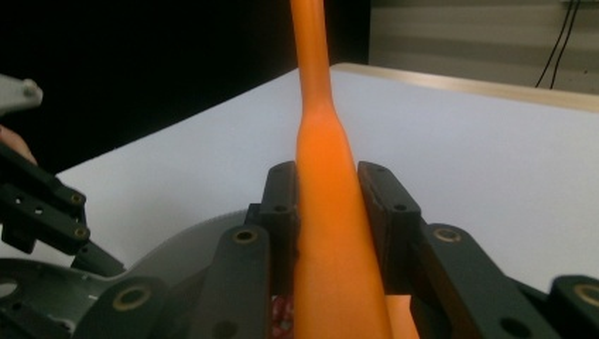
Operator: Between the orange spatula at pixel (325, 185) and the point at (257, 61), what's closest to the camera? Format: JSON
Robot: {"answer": "orange spatula at pixel (325, 185)"}
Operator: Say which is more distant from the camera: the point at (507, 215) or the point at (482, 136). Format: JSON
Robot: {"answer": "point at (482, 136)"}
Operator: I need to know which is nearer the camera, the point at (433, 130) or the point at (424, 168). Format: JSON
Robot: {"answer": "point at (424, 168)"}
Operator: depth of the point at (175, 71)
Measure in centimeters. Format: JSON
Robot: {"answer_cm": 77.9}
